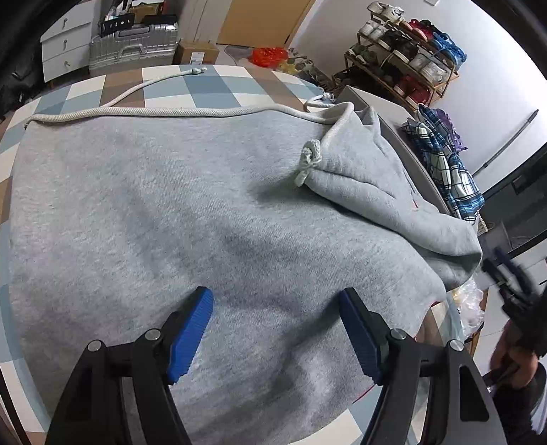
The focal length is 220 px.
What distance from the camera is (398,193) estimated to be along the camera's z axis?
172 mm

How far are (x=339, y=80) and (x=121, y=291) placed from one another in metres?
1.64

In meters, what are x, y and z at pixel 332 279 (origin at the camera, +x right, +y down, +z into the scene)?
(0.035, 0.033, 0.122)

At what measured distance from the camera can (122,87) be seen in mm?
217

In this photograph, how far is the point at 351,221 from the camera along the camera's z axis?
14.6cm

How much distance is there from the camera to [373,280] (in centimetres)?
12.6

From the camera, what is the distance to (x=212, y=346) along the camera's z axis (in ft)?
0.33

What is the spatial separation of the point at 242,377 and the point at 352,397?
0.240 feet

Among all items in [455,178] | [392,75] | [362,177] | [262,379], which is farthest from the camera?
[392,75]

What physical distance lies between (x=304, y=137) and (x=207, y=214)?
5.25 inches

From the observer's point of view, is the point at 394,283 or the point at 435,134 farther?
the point at 435,134

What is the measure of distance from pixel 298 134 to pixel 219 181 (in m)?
0.10

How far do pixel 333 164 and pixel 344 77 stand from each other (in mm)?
1511

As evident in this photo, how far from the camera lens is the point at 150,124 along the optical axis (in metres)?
0.17

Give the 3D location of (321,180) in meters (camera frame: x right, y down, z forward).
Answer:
(0.032, -0.028, 0.142)

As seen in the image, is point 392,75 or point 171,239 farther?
point 392,75

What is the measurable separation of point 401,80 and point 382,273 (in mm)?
1336

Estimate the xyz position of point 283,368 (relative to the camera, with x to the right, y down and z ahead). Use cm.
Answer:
(0.6, 8.1, 10.2)

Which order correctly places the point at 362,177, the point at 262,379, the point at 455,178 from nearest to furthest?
the point at 262,379
the point at 362,177
the point at 455,178

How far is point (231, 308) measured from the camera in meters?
0.11

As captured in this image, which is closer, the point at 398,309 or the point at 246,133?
the point at 398,309

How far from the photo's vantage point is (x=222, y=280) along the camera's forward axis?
0.381ft

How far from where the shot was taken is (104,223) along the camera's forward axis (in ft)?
0.37
